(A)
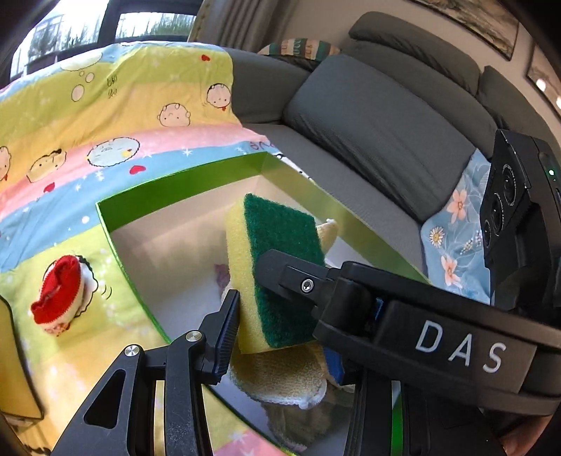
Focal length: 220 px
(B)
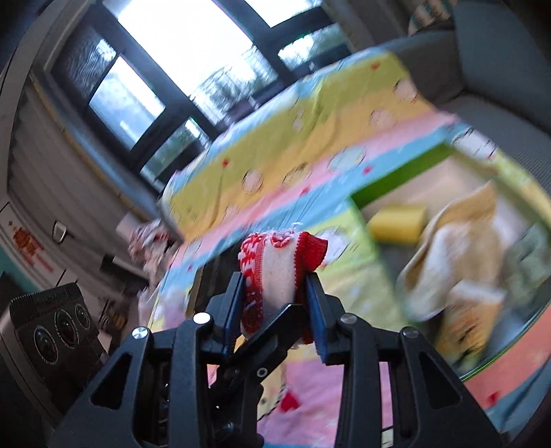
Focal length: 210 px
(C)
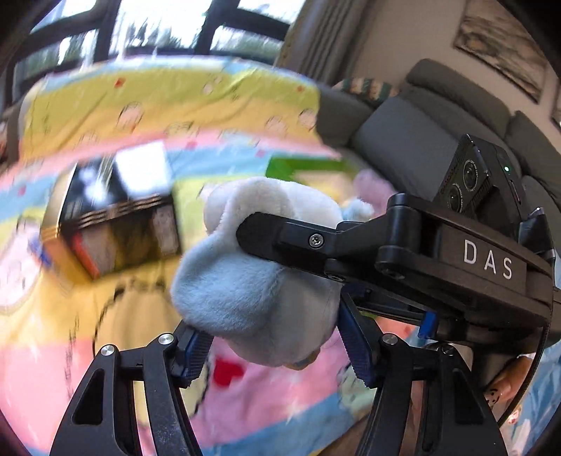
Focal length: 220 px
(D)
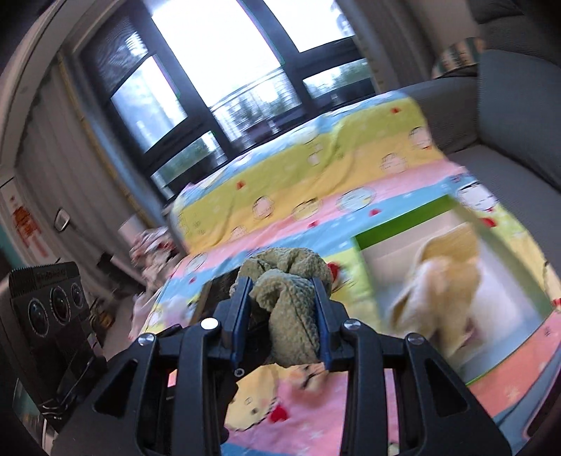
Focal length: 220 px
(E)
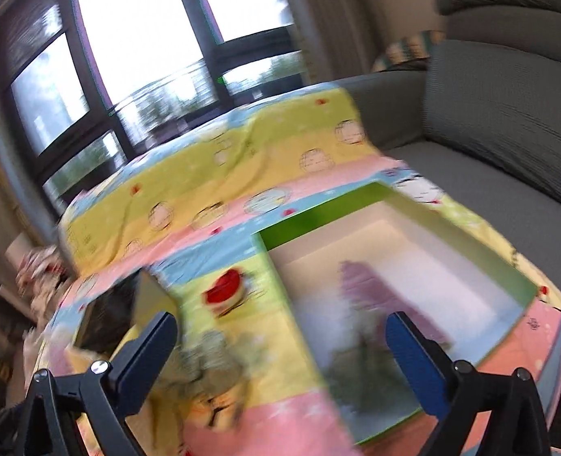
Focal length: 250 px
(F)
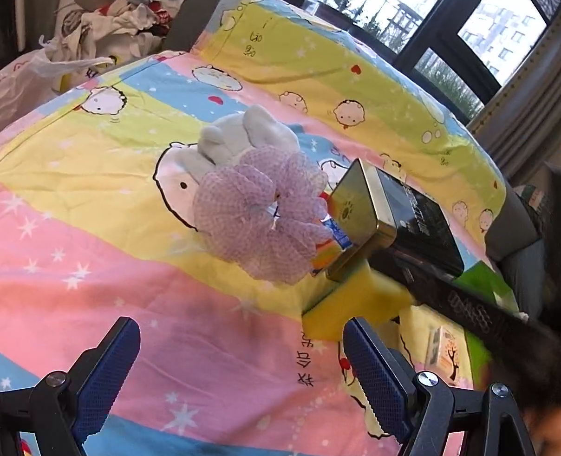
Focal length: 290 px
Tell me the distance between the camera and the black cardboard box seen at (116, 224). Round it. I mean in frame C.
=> 14 cm
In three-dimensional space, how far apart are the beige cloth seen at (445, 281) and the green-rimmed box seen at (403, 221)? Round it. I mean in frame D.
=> 15 cm
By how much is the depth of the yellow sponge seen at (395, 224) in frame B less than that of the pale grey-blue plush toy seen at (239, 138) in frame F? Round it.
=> 5 cm
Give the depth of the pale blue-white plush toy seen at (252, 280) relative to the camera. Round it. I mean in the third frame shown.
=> 8 cm
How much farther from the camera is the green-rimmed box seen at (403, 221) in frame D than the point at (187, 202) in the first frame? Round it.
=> 11 cm
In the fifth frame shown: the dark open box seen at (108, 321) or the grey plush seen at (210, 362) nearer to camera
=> the grey plush
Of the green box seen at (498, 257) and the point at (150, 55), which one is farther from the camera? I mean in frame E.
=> the point at (150, 55)
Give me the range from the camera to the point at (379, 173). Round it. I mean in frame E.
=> 49 cm
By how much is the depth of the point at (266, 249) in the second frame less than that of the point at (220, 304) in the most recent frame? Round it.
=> 10 cm
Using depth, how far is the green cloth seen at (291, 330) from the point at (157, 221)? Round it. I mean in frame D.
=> 139 cm
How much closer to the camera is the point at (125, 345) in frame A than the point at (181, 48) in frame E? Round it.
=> 82 cm
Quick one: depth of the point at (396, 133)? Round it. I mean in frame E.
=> 63 cm
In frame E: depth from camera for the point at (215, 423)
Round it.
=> 17 cm
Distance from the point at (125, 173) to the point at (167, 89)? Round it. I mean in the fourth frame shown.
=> 60 cm
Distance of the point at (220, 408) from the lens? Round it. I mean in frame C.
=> 13 cm
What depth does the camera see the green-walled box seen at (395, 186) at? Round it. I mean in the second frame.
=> 27 cm
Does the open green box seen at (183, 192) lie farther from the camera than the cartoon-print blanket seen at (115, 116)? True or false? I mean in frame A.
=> false
